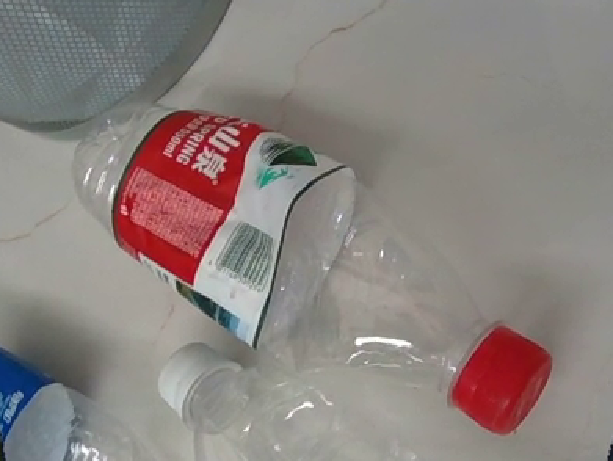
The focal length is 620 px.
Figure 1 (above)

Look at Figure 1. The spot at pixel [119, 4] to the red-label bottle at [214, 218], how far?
12.5cm
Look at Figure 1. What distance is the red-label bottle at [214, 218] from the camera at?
25.7cm
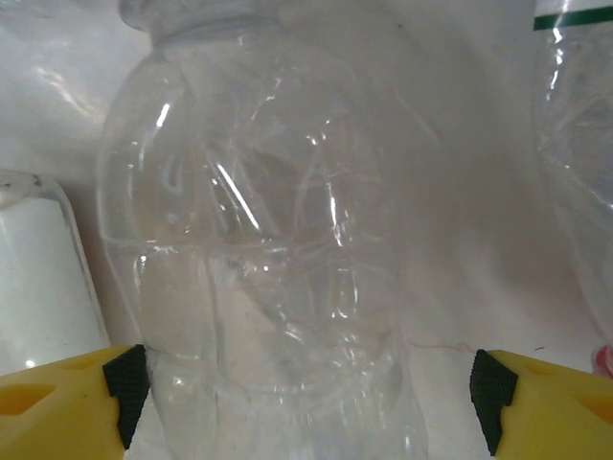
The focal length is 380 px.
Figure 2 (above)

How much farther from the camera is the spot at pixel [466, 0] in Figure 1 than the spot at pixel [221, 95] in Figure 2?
17.1cm
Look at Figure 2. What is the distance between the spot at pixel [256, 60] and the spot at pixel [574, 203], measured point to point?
9.4cm
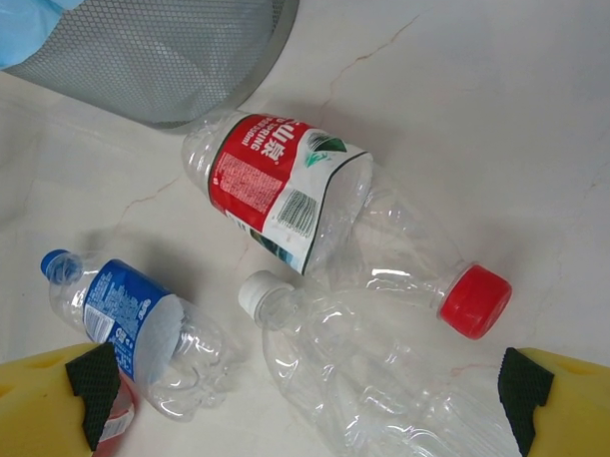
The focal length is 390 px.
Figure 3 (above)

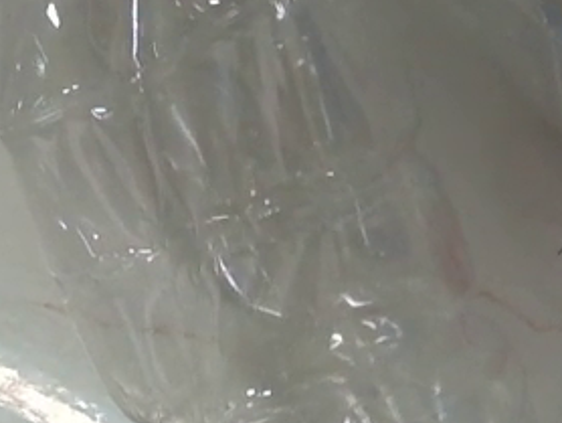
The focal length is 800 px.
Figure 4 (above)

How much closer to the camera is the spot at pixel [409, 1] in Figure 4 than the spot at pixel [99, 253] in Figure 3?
22.4cm
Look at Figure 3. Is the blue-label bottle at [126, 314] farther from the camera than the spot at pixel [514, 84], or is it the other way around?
The blue-label bottle at [126, 314]
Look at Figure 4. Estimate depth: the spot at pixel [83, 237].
16.1cm
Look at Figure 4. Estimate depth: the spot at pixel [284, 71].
15.6cm
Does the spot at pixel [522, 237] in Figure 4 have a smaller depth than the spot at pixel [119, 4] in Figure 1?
Yes
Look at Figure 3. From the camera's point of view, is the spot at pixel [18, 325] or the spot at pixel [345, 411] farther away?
The spot at pixel [18, 325]
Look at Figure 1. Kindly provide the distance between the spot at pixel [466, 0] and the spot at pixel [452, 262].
11.8cm
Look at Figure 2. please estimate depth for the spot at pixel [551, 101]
9.2cm
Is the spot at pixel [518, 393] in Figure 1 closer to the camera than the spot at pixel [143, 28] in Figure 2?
No
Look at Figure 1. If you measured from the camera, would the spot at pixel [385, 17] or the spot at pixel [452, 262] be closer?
The spot at pixel [452, 262]
